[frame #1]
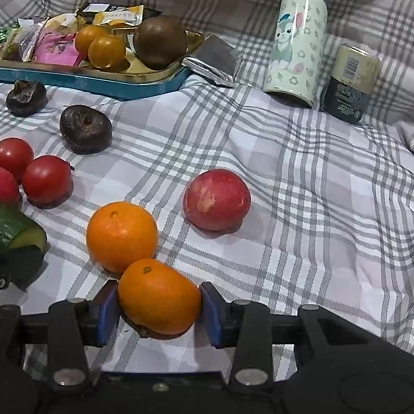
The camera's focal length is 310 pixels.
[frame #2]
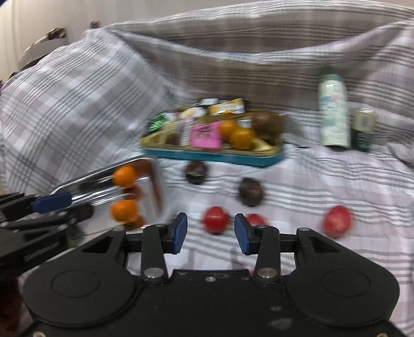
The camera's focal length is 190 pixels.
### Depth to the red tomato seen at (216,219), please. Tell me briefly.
It's 22.4cm away.

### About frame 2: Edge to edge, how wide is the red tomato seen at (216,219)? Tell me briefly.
That'd be about 3.2cm.

